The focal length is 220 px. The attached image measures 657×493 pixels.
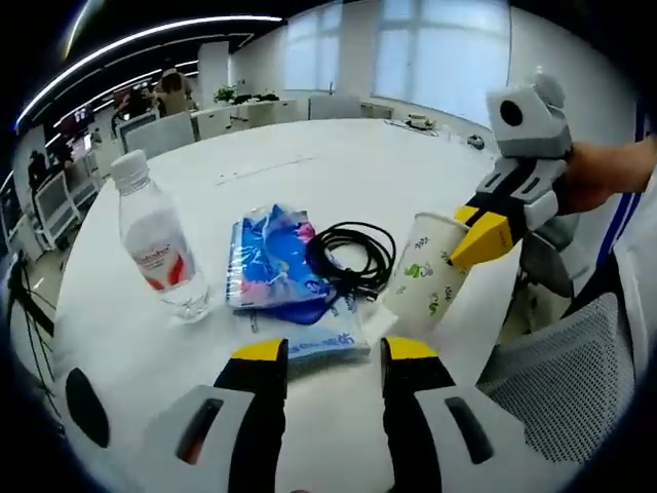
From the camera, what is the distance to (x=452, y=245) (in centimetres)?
13.3

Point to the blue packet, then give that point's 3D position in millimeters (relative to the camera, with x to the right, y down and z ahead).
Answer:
[272,257], at (-67, 13, 225)

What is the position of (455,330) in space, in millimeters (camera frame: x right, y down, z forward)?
(136, 96, 205)

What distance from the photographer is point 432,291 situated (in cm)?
13.8

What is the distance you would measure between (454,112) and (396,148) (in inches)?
70.58

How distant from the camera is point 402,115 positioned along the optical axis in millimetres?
2204

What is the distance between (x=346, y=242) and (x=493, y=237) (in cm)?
21.0

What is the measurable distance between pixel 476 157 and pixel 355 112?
1038 millimetres

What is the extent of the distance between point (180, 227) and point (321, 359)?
16.9 centimetres

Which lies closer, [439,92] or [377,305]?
[377,305]

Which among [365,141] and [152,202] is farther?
[365,141]

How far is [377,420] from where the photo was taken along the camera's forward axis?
13.4cm

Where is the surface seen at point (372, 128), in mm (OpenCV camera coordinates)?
(200, -628, 1047)

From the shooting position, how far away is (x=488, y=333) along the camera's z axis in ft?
0.650

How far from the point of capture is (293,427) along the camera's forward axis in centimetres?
12.5

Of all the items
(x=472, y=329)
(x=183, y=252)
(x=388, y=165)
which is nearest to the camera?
(x=183, y=252)

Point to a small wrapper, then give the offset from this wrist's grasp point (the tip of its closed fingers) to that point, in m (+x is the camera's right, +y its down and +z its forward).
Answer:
(329,342), offset (-0.003, 0.035, 0.053)

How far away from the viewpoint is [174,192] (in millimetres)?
397

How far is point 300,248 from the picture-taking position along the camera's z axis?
0.876ft

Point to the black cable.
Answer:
(354, 257)
